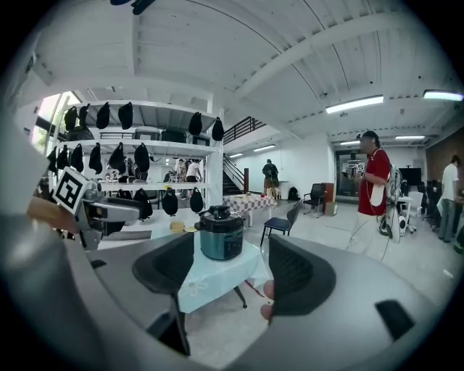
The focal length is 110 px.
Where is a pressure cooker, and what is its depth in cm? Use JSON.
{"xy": [220, 235], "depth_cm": 48.8}
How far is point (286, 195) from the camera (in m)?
4.052
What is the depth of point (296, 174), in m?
3.991
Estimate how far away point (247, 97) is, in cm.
207.8
